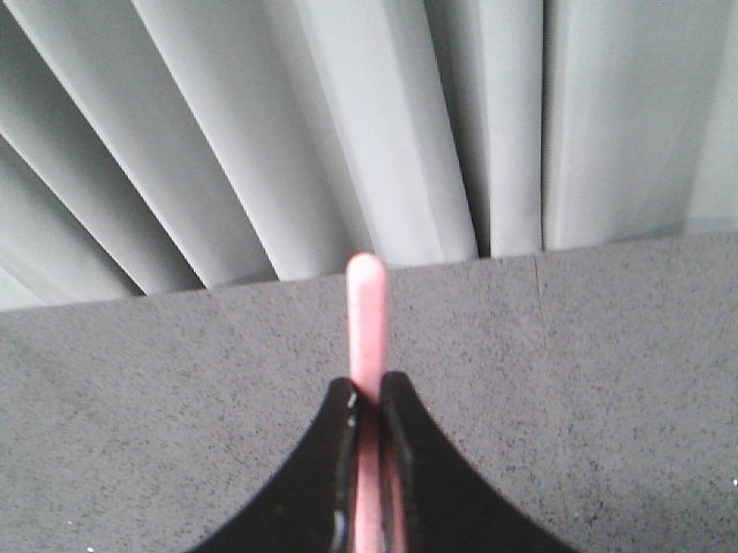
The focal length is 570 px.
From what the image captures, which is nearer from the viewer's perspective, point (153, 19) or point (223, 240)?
point (153, 19)

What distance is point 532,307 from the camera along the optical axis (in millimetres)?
429

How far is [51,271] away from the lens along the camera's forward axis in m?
0.558

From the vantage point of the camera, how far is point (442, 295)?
46.2 centimetres

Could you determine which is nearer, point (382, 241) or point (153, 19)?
point (153, 19)

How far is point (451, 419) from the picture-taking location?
384mm

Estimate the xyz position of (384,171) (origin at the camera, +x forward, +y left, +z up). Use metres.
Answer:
(0.437, -0.015, 0.071)

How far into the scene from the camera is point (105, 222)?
516 millimetres

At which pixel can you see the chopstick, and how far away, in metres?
(366, 317), 0.103 metres

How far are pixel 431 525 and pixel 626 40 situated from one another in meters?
0.355

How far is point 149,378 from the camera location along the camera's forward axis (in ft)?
1.603

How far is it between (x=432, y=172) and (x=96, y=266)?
0.350 metres

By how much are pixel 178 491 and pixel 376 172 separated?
0.900 ft

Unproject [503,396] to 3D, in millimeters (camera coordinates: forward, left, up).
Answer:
(384, -93, -90)

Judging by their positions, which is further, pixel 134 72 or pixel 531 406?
pixel 134 72

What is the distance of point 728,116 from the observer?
0.411m

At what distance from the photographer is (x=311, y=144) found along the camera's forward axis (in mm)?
468

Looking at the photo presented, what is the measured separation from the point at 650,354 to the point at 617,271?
0.249 feet
